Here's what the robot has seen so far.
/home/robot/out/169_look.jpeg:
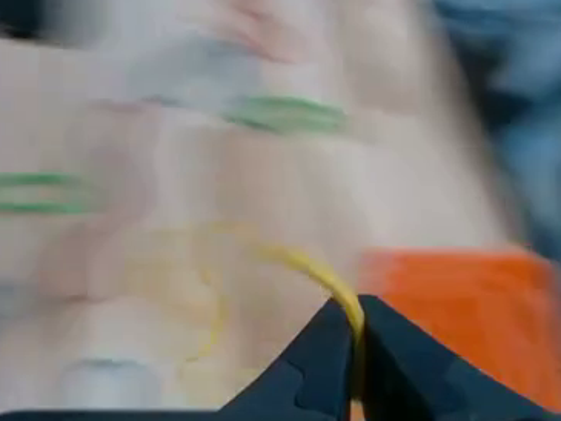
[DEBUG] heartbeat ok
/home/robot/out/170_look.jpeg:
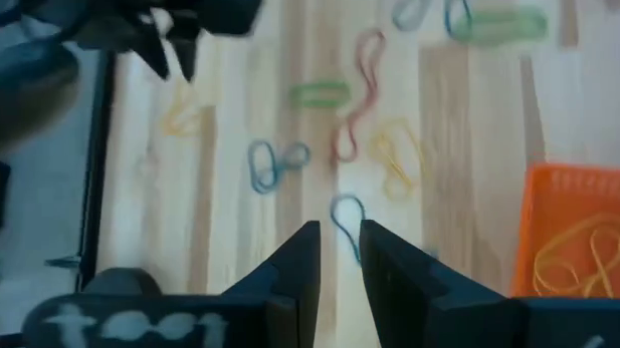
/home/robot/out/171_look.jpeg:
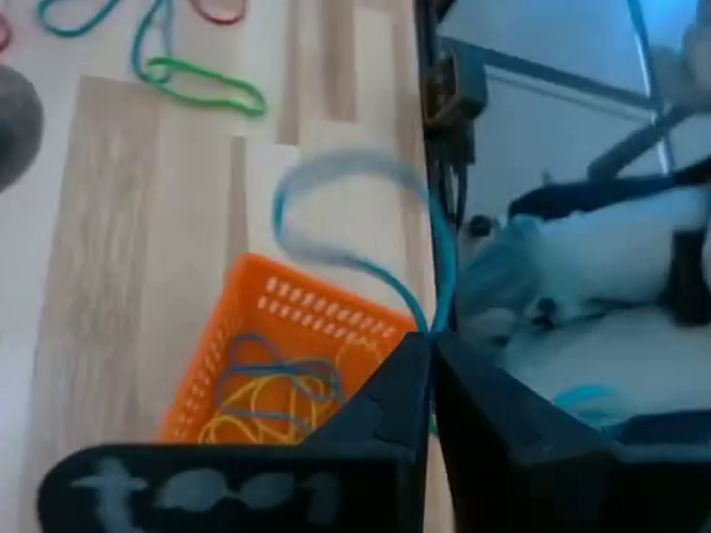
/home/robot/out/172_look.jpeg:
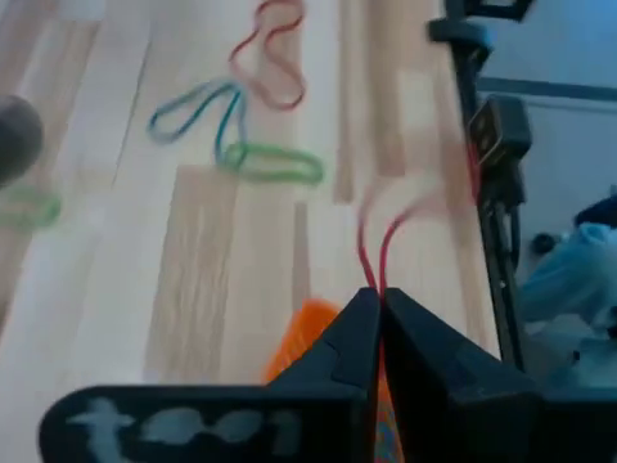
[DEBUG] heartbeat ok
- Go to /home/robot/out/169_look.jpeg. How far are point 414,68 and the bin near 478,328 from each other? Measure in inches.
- Straight line: 9.4 inches.
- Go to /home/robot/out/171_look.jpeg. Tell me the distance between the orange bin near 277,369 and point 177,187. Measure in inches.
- Around 5.0 inches, point to point.
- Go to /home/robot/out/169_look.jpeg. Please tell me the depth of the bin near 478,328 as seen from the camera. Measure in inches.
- 12.6 inches.
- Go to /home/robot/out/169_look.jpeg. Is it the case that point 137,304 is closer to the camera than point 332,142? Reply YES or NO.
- YES.
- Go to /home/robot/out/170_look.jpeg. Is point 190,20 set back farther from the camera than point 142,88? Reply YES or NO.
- NO.
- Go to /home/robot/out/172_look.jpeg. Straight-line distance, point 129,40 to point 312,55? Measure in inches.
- I get 6.3 inches.
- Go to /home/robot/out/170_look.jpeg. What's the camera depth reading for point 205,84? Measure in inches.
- I'd estimate 18.2 inches.
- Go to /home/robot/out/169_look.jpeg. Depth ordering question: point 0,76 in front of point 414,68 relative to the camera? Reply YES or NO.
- YES.
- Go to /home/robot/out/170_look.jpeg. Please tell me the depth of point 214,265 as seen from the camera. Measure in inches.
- About 16.3 inches.
